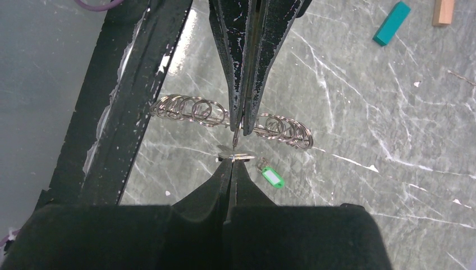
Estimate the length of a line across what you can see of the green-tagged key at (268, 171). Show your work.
Physical size ≈ 6.3 cm
Edges: (259, 162), (283, 186)
Size in pixels = sqrt((283 - 259)^2 + (186 - 162)^2) = 34 px
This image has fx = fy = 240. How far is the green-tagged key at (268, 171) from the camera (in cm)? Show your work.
Distance from the camera = focal length * physical size / size in pixels = 240 * 6.3 / 34 = 44.5 cm
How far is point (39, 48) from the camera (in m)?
0.39
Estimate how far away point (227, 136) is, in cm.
43.6
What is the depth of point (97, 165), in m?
0.42
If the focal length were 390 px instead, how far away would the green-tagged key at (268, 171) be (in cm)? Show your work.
Distance from the camera = focal length * physical size / size in pixels = 390 * 6.3 / 34 = 72.3 cm
